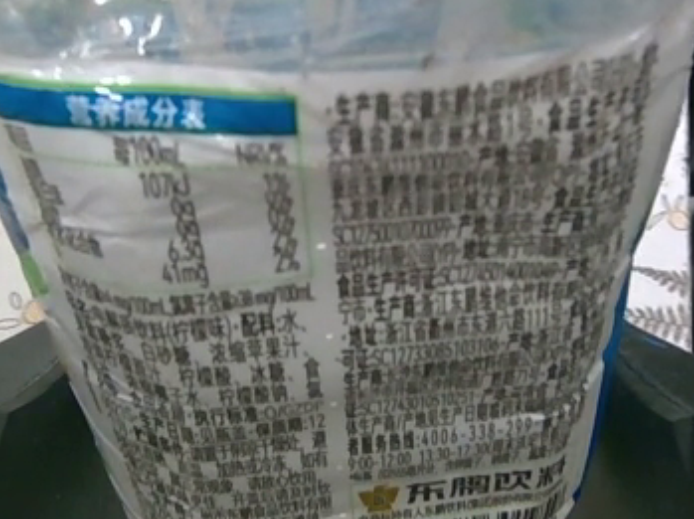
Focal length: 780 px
From this vantage point, how far off is the point at [317, 311]? (Unit: cm)
Answer: 6.3
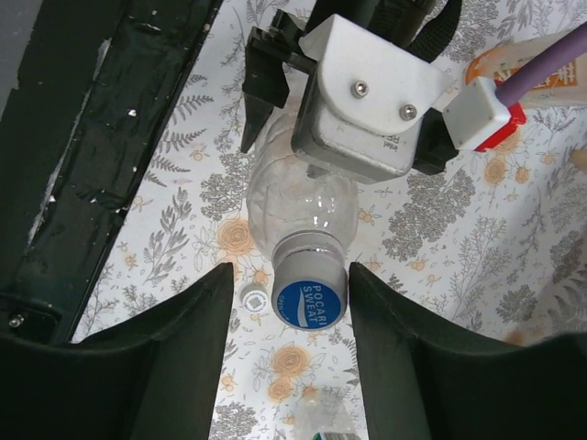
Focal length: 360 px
From this vantage point, how far off is the point at [27, 163]? (Unit: cm)
Answer: 32.7
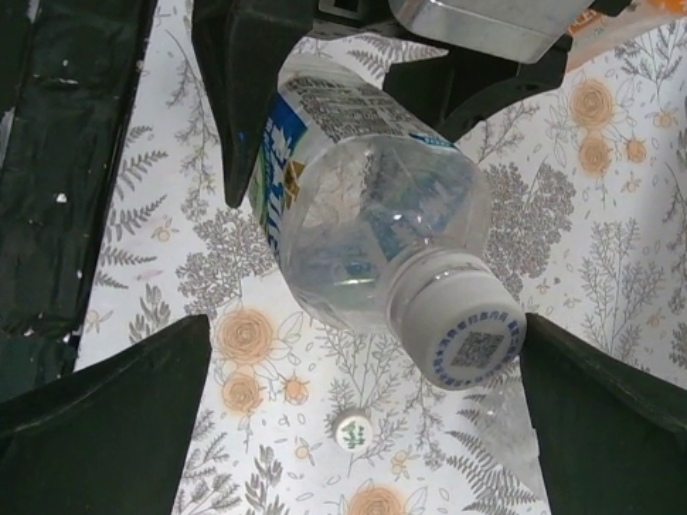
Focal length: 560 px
From this vantage point, how far off is the point at [408, 53]? (Unit: cm)
Answer: 41.1
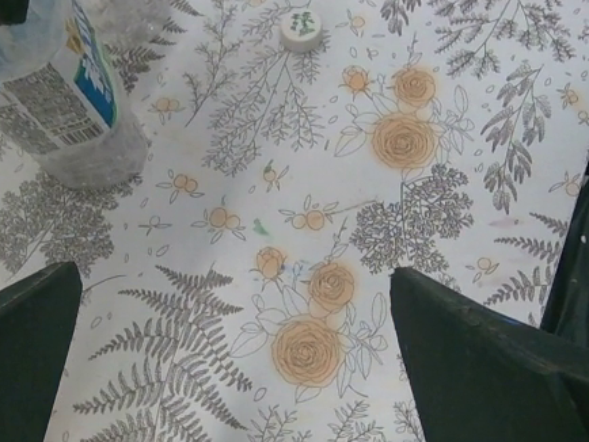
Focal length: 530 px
From this vantage point, how far off is the point at [73, 378]? (Unit: cm)
Answer: 30.7
